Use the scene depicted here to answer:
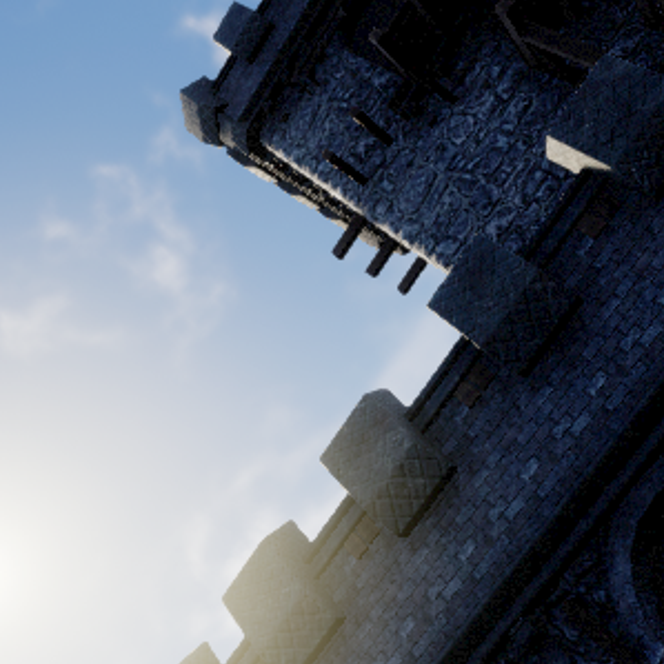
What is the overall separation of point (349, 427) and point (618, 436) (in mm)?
3996

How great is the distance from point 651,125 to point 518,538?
586 cm

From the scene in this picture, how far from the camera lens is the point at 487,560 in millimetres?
9838

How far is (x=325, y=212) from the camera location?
29.2 meters

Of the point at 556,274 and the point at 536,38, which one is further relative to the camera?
the point at 536,38

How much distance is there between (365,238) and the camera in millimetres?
31691

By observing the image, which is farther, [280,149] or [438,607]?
[280,149]

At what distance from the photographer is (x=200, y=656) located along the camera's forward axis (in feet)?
42.2

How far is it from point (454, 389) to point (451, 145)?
9278mm

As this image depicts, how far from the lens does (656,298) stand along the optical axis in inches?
368

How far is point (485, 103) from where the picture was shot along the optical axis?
58.3 ft

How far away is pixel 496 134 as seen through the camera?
1736 centimetres

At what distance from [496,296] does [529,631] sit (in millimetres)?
4660

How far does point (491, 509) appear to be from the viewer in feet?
32.7

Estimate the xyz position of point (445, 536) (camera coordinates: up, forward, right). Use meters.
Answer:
(-3.03, 10.30, 1.70)

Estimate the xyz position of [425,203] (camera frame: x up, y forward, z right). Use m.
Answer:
(3.23, 18.11, 2.42)

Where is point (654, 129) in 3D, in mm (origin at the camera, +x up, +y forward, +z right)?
(2677, 9465, 4322)

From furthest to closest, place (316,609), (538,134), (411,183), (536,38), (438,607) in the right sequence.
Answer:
(411,183), (538,134), (536,38), (316,609), (438,607)

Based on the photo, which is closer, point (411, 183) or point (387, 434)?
point (387, 434)

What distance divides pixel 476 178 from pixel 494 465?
929 cm

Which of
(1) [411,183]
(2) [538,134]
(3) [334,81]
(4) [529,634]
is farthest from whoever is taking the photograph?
(3) [334,81]

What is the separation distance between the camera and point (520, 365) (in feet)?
32.6

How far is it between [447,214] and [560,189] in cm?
282
